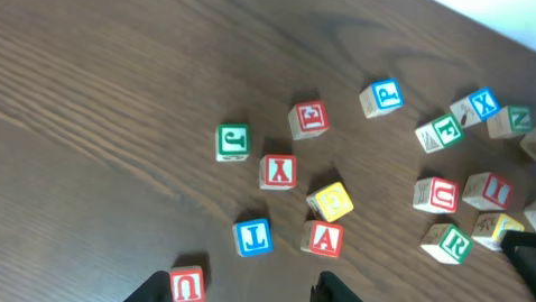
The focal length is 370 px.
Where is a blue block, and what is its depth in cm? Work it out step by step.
Pixel: (253, 239)
Edge pixels: (235, 241), (269, 234)
Size in pixels = √((269 − 235)² + (241 − 234)²) = 35 px
Real size ≈ 3.2 cm
Distance from the camera = focal length × real size / size in pixels = 370 × 3.2 / 35 = 33.8 cm
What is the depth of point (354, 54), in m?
0.418
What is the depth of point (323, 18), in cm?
42.1
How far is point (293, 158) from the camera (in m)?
0.354
